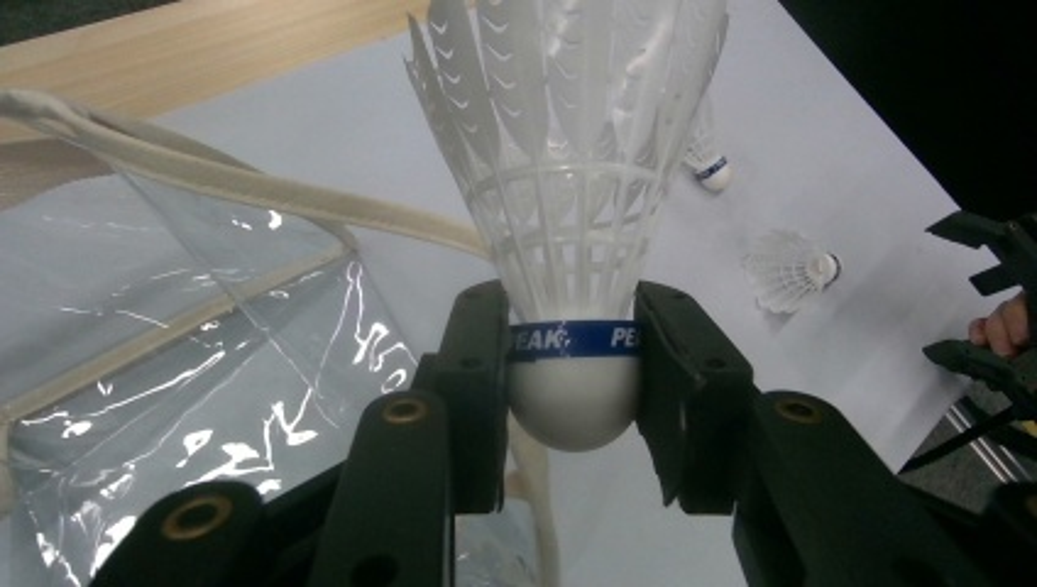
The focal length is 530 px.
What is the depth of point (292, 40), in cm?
39.0
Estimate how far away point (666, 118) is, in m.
0.08
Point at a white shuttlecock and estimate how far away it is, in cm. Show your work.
Pixel: (791, 267)
Opposite edges: (756, 240), (814, 297)
Size in the image = √((814 − 756)² + (297 − 240)²) = 81 px
Physical size ≈ 6.5 cm
Distance from the camera = focal length × physical size ÷ size in the image = 530 × 6.5 ÷ 81 = 42.5 cm
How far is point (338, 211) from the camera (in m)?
0.20
